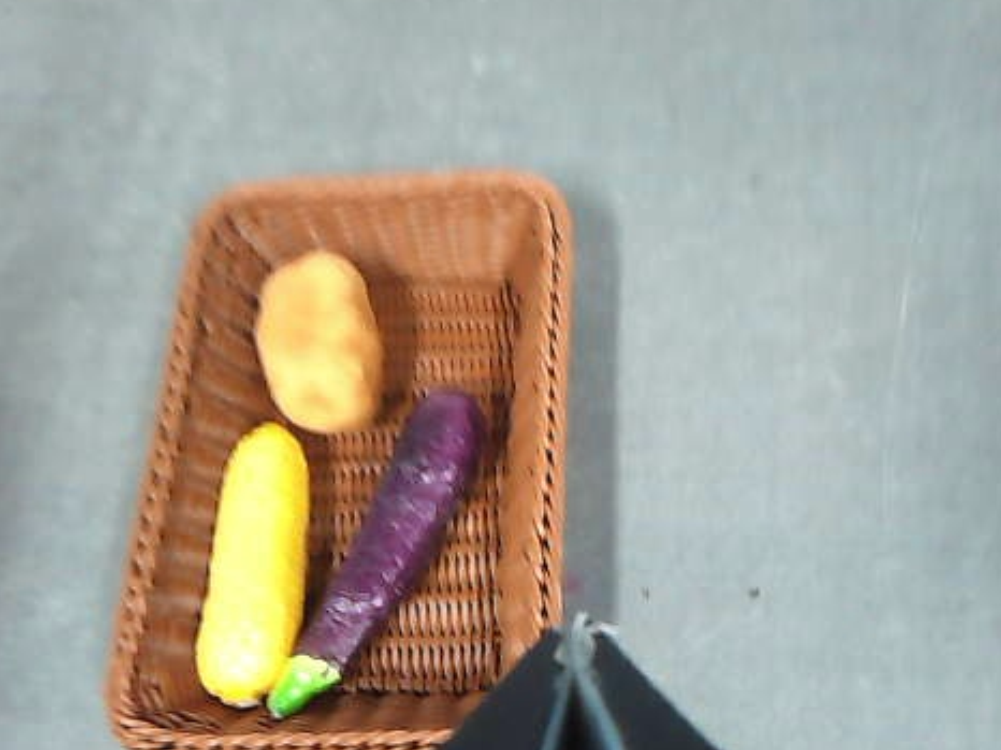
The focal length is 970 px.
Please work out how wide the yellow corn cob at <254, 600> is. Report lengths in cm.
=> 4.0
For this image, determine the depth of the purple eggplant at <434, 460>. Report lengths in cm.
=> 45.1
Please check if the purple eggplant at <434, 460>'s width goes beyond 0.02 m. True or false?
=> True
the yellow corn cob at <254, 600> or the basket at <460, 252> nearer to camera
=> yellow corn cob
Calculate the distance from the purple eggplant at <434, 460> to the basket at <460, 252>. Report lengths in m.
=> 0.131
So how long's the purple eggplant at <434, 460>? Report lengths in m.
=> 0.151
